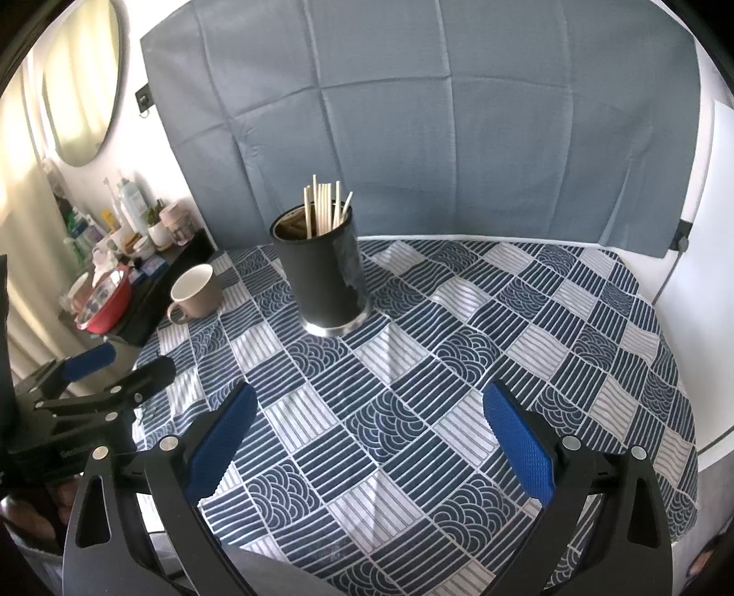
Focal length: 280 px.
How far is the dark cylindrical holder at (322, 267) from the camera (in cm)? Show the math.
Physical size ≈ 9.8 cm
Opposite edges: (286, 277), (360, 262)
Apparent size = √((360 - 286)² + (277 - 262)²) = 76 px
Depth = focal length × physical size / apparent size = 280 × 9.8 / 76 = 36.1 cm
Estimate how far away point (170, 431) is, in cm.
32.1
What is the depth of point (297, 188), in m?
0.51
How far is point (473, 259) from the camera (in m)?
0.49
